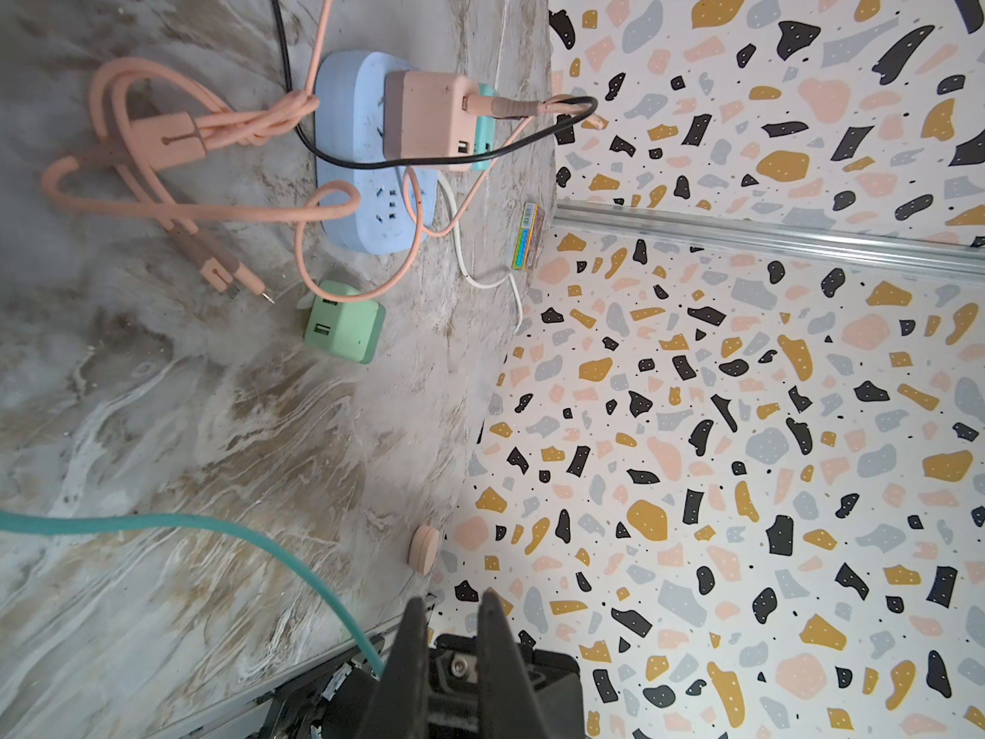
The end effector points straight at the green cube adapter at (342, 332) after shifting 2.4 inches left and 0.0 inches up.
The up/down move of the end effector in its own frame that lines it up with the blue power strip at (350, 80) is 4.8 inches up.
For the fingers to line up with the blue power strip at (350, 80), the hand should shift 1.9 inches left.
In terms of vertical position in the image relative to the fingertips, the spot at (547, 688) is further down.
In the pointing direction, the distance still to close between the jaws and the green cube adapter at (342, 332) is 6.9 inches.
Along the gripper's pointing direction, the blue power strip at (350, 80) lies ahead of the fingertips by 7.5 inches.
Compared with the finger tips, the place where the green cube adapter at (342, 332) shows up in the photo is higher.
